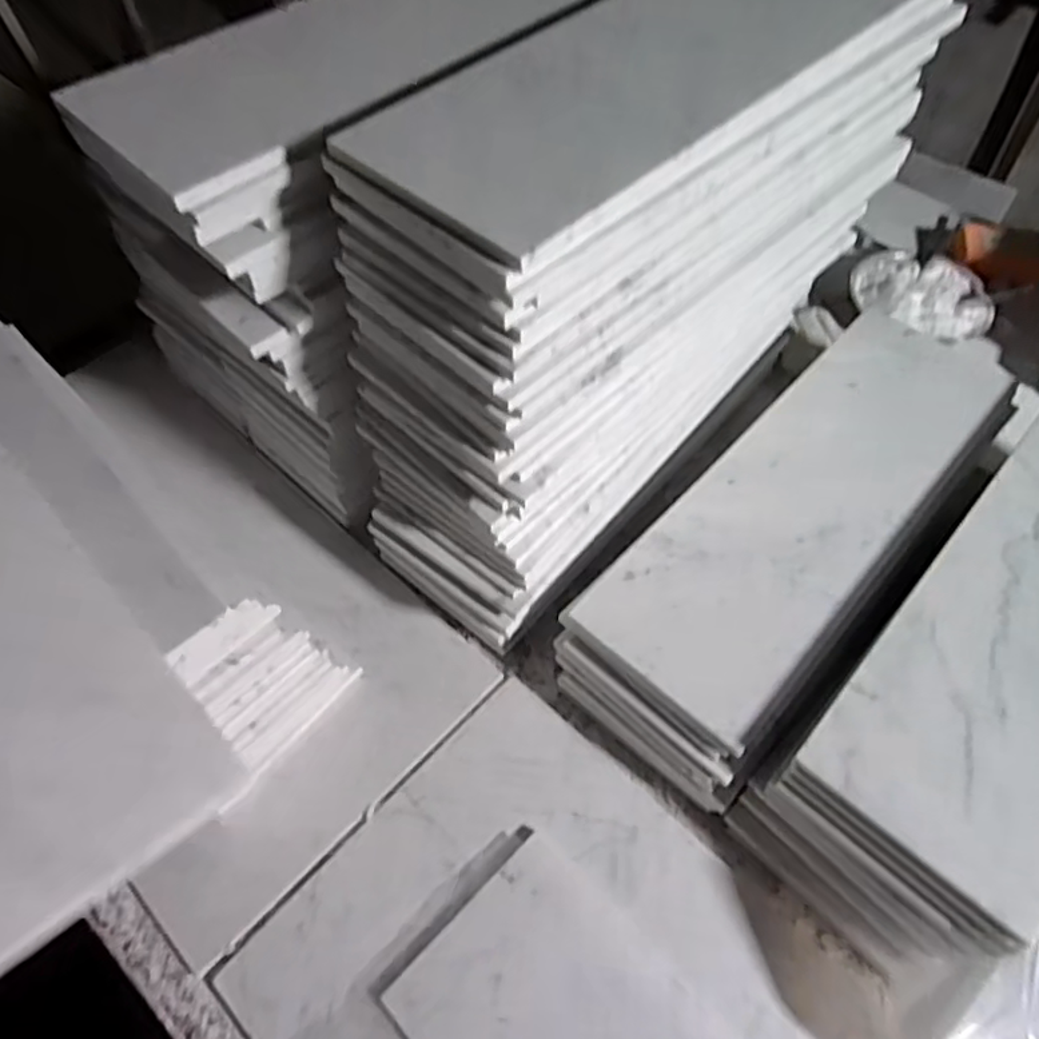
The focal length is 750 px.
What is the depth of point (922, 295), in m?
0.836
